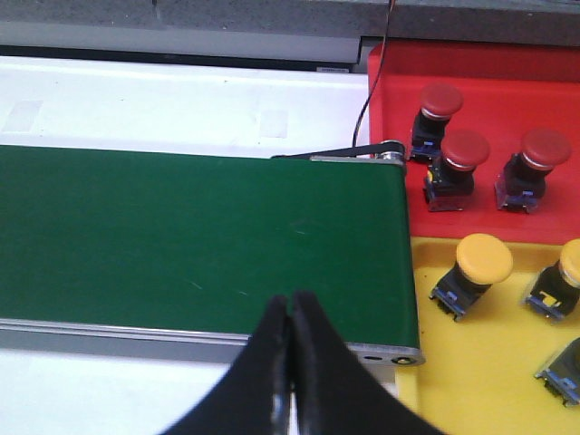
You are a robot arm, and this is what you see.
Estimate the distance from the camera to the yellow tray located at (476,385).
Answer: Close to 33.4 cm.
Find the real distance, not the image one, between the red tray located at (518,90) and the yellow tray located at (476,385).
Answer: Looks like 33.7 cm.
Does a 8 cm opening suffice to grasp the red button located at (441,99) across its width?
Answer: Yes.
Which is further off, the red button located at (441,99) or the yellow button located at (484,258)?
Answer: Probably the red button.
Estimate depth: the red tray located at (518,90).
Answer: Depth: 50.6 cm.
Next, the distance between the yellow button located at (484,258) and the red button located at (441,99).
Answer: Just about 15.6 cm.
